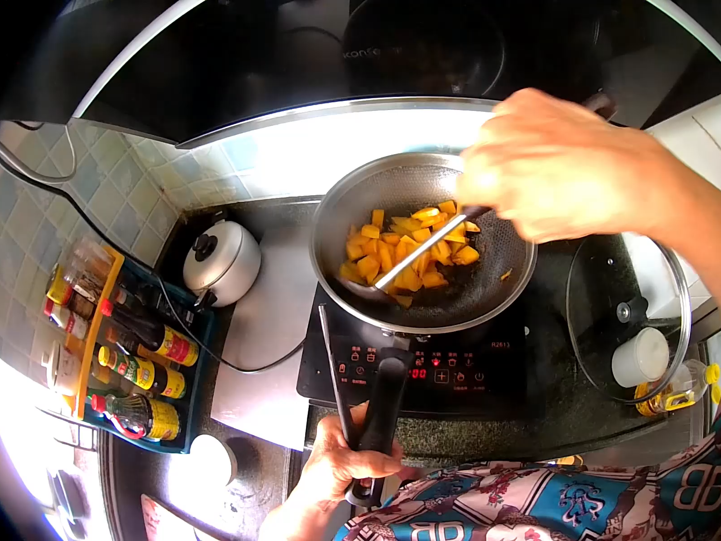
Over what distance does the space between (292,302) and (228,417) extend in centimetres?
31.1

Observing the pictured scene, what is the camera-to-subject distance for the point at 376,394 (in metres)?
0.234

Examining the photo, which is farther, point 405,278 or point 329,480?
point 405,278

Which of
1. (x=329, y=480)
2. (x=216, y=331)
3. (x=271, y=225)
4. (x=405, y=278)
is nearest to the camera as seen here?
(x=329, y=480)

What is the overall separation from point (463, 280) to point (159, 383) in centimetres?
65.7

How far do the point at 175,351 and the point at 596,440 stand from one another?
903 millimetres

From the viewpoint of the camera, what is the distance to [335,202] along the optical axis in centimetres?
41.9

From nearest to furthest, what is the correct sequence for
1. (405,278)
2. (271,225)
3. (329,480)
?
(329,480), (405,278), (271,225)

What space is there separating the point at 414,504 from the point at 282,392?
387mm

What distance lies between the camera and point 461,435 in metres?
0.409

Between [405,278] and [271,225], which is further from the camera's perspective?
[271,225]

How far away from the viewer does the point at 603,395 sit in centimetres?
35.6

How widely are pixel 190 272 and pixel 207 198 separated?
0.245 m

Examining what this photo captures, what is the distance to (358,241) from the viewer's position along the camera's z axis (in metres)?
0.436

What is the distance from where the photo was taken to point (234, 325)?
1.987ft

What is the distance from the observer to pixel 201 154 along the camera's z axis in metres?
0.564

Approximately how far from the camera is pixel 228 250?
588 millimetres

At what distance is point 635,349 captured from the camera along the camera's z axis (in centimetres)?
30.5

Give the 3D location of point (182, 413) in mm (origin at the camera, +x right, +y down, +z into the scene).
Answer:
(-436, 331, 493)

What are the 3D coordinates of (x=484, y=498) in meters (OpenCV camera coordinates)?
(0.103, 0.207, 0.166)

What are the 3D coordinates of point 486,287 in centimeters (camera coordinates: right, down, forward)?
(17.7, 2.4, 36.2)

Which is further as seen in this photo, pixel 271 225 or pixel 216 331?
pixel 271 225

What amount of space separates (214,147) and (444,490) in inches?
30.05
